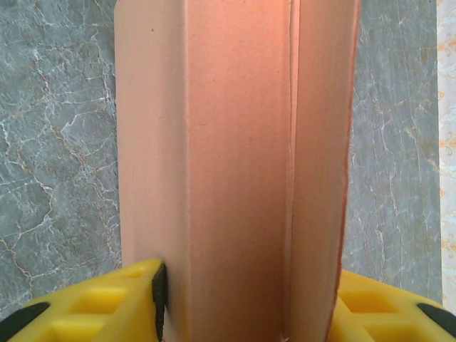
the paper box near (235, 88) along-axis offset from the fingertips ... 1 centimeter
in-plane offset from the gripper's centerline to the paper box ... right by 0 centimeters; up by 6 centimeters
